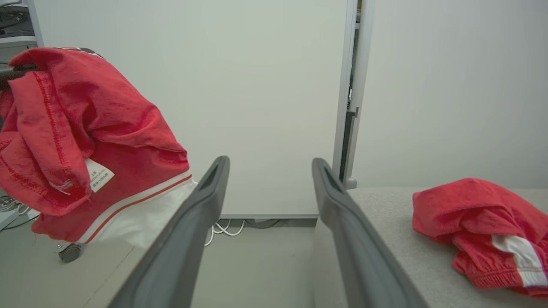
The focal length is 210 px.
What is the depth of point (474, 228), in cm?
24.2
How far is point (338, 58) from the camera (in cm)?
64.0
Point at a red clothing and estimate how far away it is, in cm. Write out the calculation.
Location: (471, 214)
Endpoints: (480, 179), (480, 288)
Span in the image = 288 - 179 = 109 px
True span ≈ 12.7 cm
Depth = focal length × true span / span in the image = 210 × 12.7 / 109 = 24.5 cm
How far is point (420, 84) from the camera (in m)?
0.650
